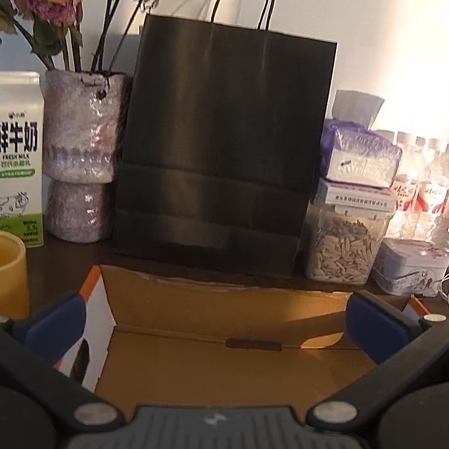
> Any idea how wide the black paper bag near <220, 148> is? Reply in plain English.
The estimated width of the black paper bag near <220, 148> is 10.0 inches.
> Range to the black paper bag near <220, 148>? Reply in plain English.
From where the picture was taken, the black paper bag near <220, 148> is about 20.9 inches away.
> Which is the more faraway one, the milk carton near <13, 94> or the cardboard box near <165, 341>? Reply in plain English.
Looking at the milk carton near <13, 94> and the cardboard box near <165, 341>, the one further back is the milk carton.
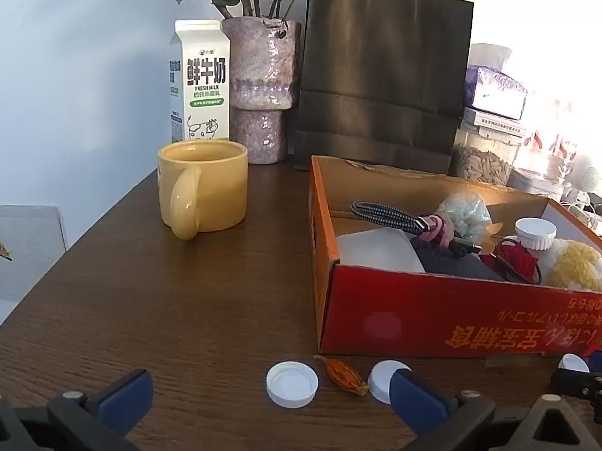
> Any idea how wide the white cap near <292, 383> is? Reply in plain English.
The estimated width of the white cap near <292, 383> is 1.2 inches.
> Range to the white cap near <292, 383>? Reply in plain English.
From where the picture was taken, the white cap near <292, 383> is about 8.3 inches away.
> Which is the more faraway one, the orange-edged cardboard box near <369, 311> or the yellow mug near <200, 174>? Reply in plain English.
Looking at the orange-edged cardboard box near <369, 311> and the yellow mug near <200, 174>, the one further back is the yellow mug.
